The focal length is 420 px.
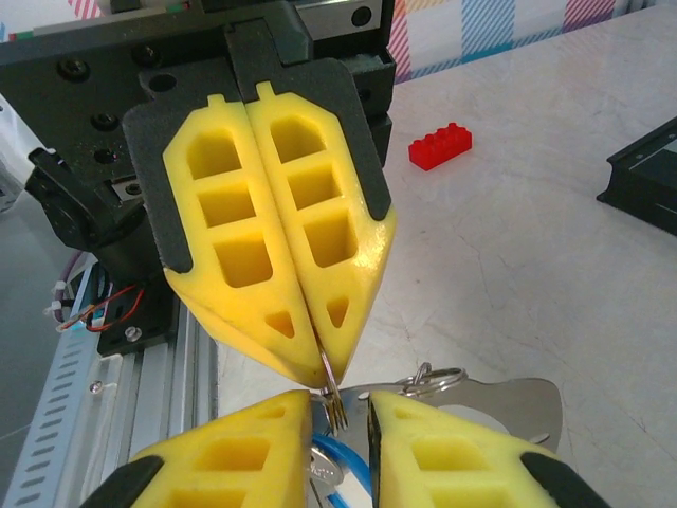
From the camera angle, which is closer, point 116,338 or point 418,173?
point 116,338

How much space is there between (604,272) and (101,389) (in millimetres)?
407

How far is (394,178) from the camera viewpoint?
1.497 feet

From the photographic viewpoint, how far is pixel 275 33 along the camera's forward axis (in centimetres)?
9.6

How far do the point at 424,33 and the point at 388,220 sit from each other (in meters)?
0.655

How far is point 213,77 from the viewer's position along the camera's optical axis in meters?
0.096

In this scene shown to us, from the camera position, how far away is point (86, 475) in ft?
0.942

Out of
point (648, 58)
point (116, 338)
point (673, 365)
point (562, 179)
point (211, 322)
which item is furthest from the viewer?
point (648, 58)

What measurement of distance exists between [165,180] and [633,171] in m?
0.366

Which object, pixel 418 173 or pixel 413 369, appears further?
pixel 418 173

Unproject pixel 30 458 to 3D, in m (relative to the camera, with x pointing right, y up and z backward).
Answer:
(-0.225, -0.151, -0.306)

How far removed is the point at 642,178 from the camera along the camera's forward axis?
12.59 inches

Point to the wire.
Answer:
(336, 407)

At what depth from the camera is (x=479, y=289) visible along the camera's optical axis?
0.327 metres

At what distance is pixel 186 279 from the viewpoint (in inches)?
3.26

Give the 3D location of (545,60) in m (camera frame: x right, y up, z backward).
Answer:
(0.295, 0.271, -0.574)

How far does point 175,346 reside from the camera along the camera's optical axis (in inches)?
13.99

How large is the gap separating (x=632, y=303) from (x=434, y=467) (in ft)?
0.957

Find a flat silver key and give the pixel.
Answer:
(513, 397)
